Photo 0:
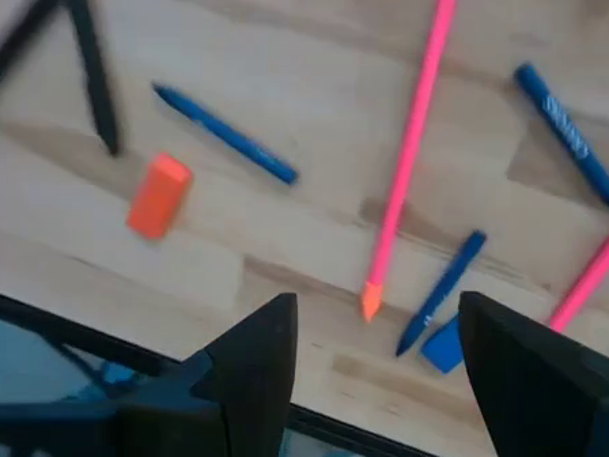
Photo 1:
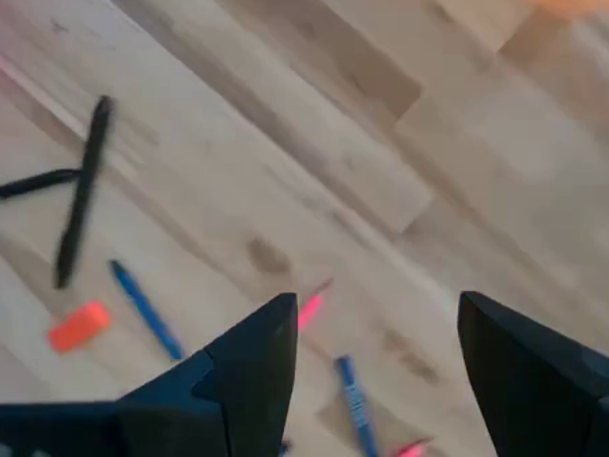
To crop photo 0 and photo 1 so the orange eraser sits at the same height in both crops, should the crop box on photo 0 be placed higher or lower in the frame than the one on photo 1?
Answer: Higher.
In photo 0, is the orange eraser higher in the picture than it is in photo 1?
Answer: Yes.
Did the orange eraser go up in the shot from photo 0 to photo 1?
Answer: No.
